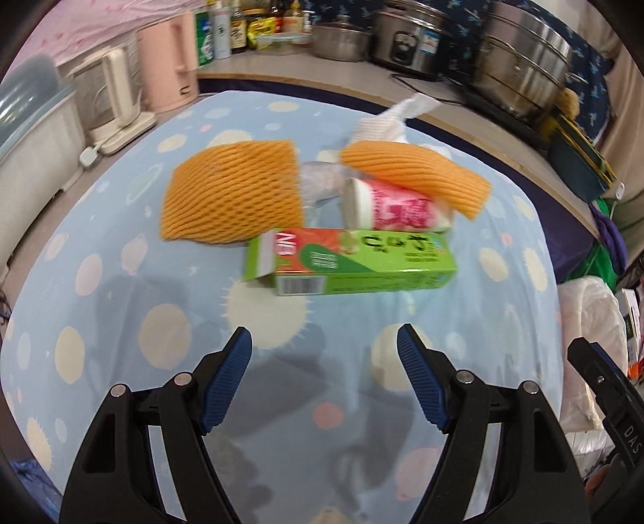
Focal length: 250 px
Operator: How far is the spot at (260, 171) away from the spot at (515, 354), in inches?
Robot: 11.0 inches
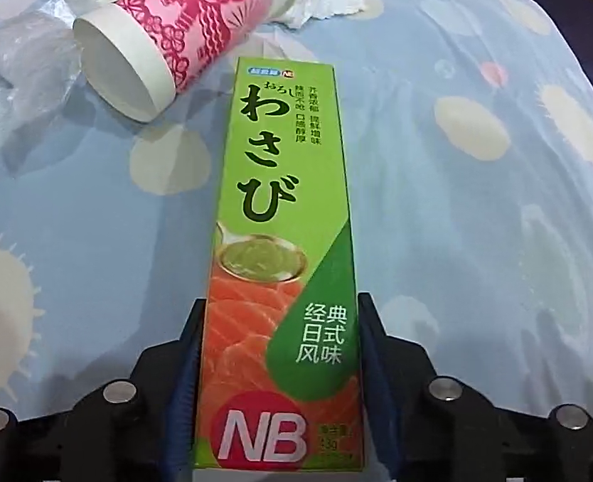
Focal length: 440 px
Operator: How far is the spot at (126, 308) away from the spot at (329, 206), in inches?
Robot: 2.8 inches
